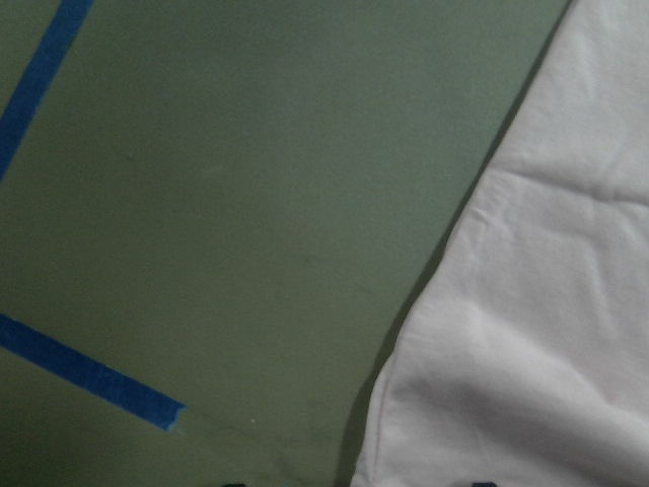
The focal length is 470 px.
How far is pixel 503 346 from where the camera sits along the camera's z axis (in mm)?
150

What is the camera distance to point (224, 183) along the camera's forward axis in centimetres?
15.6

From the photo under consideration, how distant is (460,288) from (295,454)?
7.6 cm

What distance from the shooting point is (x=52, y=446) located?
15.5 centimetres

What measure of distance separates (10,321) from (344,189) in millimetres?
120

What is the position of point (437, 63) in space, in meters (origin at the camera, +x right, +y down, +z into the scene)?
(0.037, -0.060, 0.155)

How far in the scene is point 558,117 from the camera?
0.154 metres

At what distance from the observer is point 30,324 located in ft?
0.516

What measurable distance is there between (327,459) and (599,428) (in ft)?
0.283

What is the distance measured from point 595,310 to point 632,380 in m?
0.025

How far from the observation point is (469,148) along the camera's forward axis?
0.154 m

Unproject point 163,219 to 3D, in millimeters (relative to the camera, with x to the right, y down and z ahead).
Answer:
(-54, -9, 157)

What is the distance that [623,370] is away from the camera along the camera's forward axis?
0.150m

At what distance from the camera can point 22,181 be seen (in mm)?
159

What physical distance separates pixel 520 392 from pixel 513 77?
0.332 feet

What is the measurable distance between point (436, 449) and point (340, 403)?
0.034 metres

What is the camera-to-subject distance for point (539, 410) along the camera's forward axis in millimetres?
147

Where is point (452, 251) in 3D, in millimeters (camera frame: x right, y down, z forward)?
(42, 2, 154)
